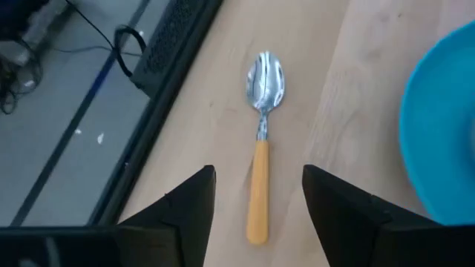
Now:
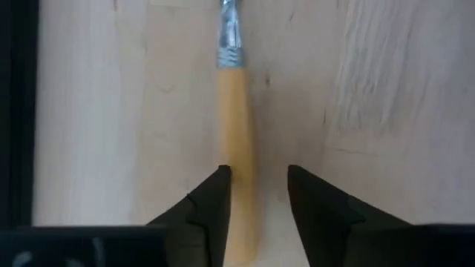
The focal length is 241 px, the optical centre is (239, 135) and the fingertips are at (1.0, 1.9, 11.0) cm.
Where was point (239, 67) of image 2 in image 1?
[265, 140]
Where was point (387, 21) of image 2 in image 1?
[329, 132]
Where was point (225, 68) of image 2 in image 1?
[259, 140]
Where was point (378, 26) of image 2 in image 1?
[325, 134]
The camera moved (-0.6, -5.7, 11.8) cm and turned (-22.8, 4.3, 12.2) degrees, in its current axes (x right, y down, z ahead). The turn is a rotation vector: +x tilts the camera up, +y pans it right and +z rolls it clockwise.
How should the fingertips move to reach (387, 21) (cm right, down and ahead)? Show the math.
Match in image 1: (329, 132)
Lens distortion: small
Without the rotation = (329, 132) rotated by (22.8, -4.3, -12.2) degrees = (303, 13)
Shift in x = 303 - 387 = -84 px
Pixels from centre = 303 - 239 = 64 px
Depth = (focal length * move right - pixels from centre * move ahead) / shift = (241 * (-0.6) - 64 * 11.8) / (-84) = (-144.6 - 755.2) / (-84) = -899.8 / (-84) = 10.7 cm
Right of the camera = (x - centre x) * depth / focal length = (387 - 239) * 10.7 / 241 = 6.6 cm
Down from the camera = (y - centre y) * depth / focal length = (21 - 135) * 10.7 / 241 = -5.1 cm
Offset = (right, down, depth) - fingertips = (6.6, -5.1, 10.7) - (1.0, 1.9, 11.0) = (5.6, -7.0, -0.3) cm
Would closing now pinch that exact spot? no
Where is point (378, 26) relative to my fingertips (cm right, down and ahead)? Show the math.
Match in image 1: (325, 134)
Lens distortion: small
Without the rotation = (325, 134) rotated by (22.8, -4.3, -12.2) degrees = (299, 16)
Shift in x = 299 - 378 = -79 px
Pixels from centre = 299 - 239 = 60 px
Depth = (focal length * move right - pixels from centre * move ahead) / shift = (241 * (-0.6) - 60 * 11.8) / (-79) = (-144.6 - 708) / (-79) = -852.6 / (-79) = 10.8 cm
Right of the camera = (x - centre x) * depth / focal length = (378 - 239) * 10.8 / 241 = 6.2 cm
Down from the camera = (y - centre y) * depth / focal length = (26 - 135) * 10.8 / 241 = -4.9 cm
Offset = (right, down, depth) - fingertips = (6.2, -4.9, 10.8) - (1.0, 1.9, 11.0) = (5.2, -6.8, -0.2) cm
Would closing now pinch that exact spot? no
